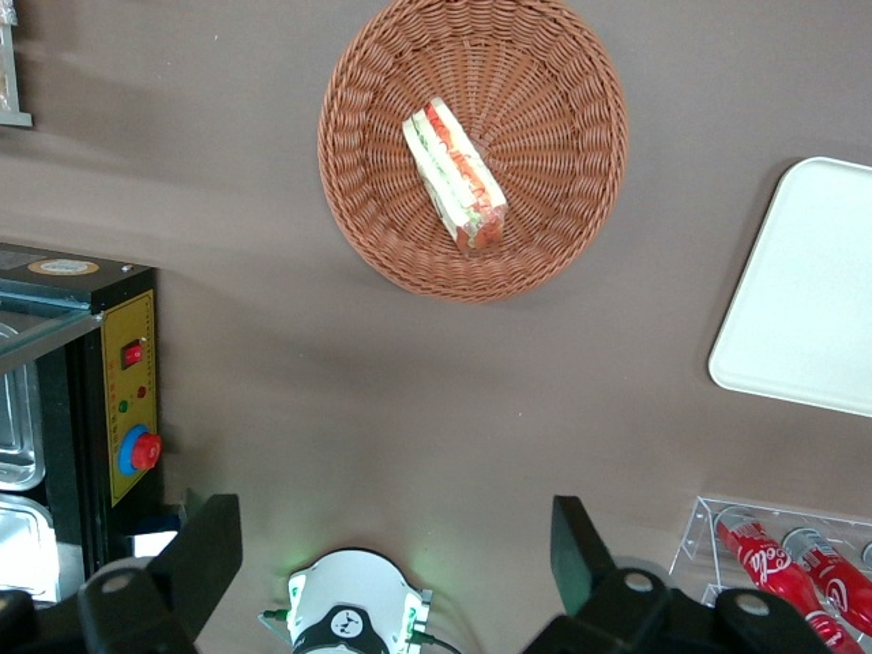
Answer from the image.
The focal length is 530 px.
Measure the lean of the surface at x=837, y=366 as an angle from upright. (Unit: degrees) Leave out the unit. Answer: 90
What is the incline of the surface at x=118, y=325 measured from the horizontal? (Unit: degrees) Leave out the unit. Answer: 88
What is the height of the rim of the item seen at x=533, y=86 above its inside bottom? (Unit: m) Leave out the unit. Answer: 0.05
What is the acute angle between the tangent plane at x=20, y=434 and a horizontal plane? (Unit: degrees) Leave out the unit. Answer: 17
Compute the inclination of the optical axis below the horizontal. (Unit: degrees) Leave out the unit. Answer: 72
